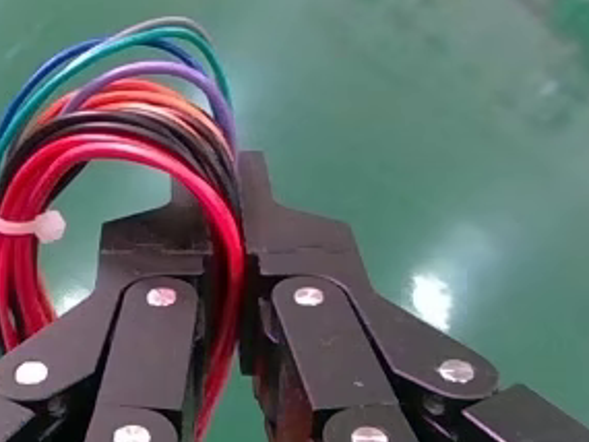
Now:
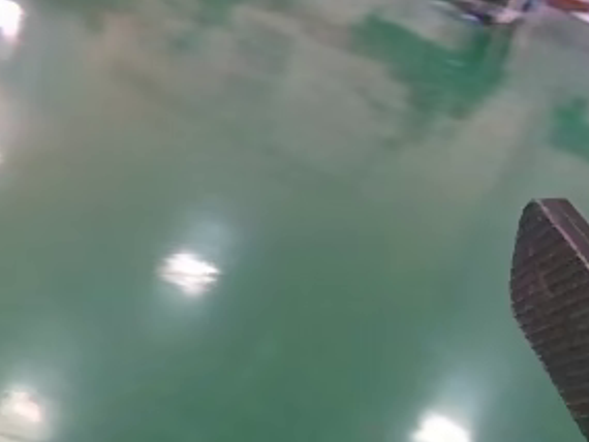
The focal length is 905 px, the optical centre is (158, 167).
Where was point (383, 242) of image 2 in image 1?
out of view
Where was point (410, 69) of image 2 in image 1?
out of view
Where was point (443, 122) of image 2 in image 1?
out of view
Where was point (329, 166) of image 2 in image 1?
out of view
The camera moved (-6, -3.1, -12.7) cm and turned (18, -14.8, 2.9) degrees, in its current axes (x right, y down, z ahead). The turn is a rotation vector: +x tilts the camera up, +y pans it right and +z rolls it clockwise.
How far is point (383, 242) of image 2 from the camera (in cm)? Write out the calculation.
Same point in image 1: out of view, so can't triangulate
Depth by eye ≈ 201.6 cm
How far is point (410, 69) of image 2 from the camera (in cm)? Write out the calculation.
Same point in image 1: out of view, so can't triangulate
Depth by eye ≈ 302.2 cm
